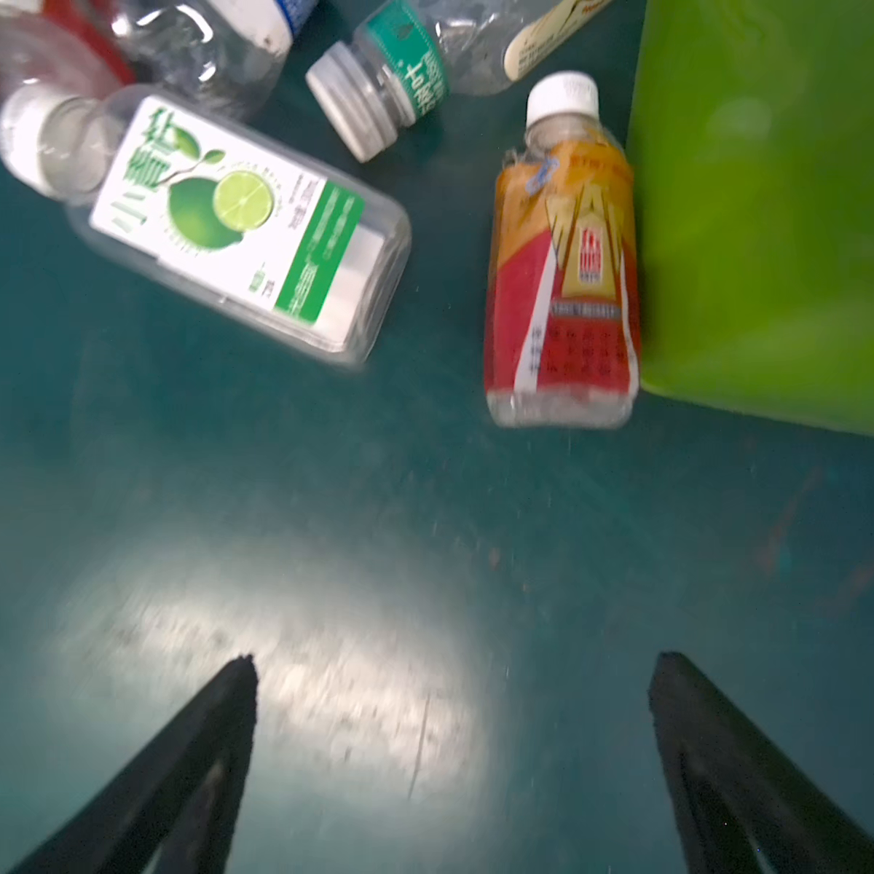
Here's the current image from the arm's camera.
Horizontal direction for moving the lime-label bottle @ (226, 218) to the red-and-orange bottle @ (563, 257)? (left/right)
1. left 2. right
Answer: 2. right
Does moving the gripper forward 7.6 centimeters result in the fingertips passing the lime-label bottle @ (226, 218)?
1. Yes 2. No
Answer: 2. No
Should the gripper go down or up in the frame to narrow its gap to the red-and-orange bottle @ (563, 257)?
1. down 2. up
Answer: 2. up
